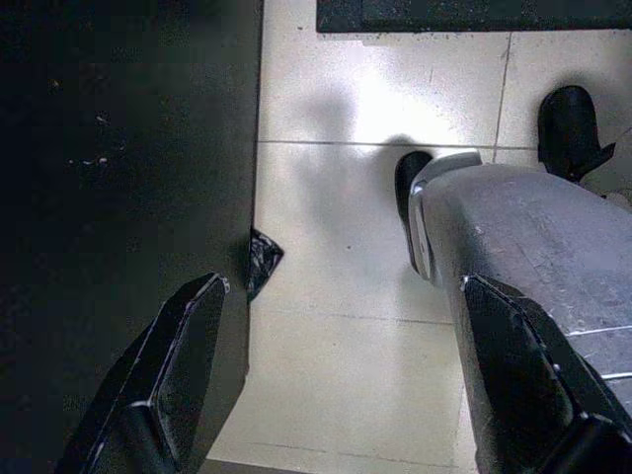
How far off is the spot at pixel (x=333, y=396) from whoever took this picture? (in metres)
0.727 m
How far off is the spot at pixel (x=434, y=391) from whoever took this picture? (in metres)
0.707 m
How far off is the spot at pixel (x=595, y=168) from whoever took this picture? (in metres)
0.541 m
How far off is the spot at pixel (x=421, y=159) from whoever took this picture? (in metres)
0.588 m
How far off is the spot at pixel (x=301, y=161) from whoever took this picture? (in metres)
0.625 m
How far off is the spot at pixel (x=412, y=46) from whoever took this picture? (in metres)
0.565 m
